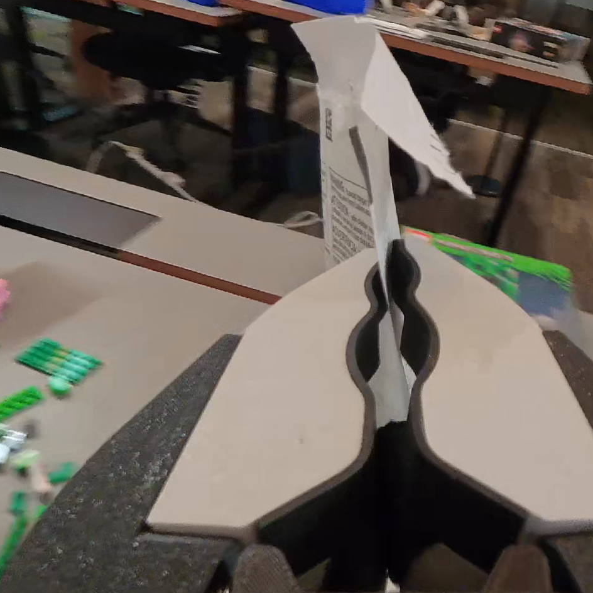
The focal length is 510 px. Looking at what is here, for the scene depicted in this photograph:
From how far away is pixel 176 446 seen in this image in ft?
0.259

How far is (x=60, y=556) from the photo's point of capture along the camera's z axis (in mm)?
68

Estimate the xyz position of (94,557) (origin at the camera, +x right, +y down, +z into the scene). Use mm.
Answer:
(-23, 31, 67)

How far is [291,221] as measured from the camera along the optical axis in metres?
2.235

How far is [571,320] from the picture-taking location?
1.670ft

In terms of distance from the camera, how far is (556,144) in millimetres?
3516

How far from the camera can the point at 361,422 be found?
0.077m

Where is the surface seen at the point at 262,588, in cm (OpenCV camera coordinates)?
(-0.3, 3.3, 5.9)

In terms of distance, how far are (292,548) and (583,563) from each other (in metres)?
0.037

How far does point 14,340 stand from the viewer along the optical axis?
55.2cm

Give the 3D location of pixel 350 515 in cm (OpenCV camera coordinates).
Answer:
(0.9, 3.1, 7.2)

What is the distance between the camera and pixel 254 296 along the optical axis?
63.4 cm

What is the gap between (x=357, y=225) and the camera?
140 mm
